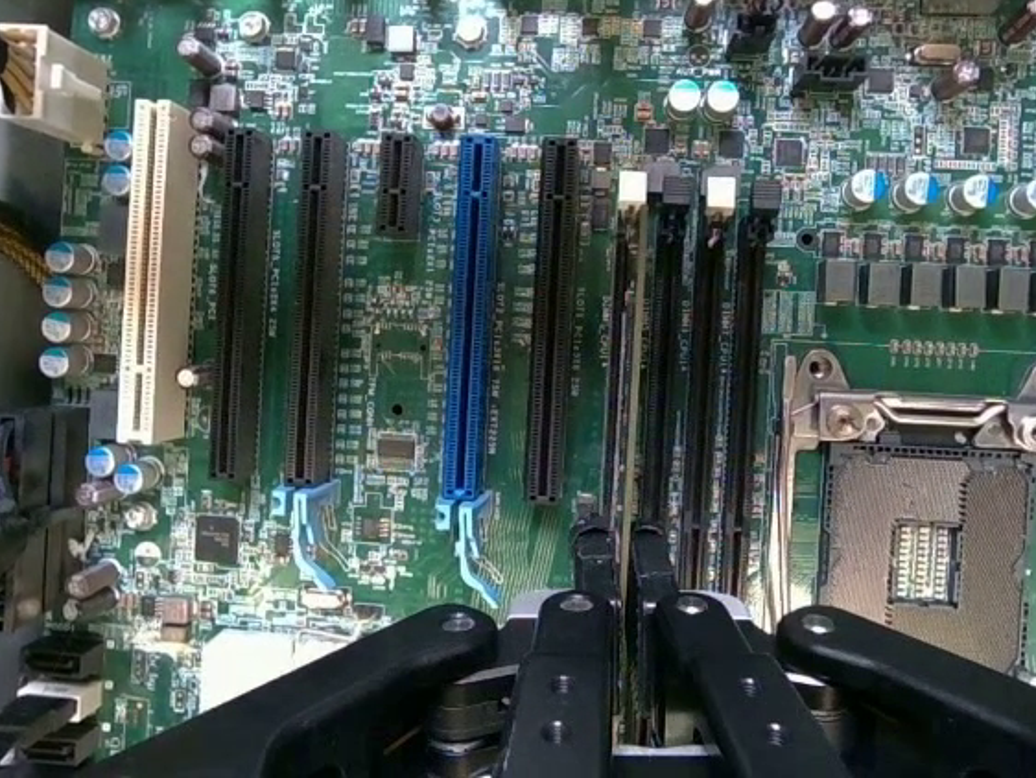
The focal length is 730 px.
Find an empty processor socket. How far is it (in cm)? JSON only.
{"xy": [931, 530], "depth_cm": 18.1}
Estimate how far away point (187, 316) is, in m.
0.19
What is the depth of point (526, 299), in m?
0.19
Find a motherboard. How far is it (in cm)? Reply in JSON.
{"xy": [395, 319], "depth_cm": 19.1}
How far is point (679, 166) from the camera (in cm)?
18.4
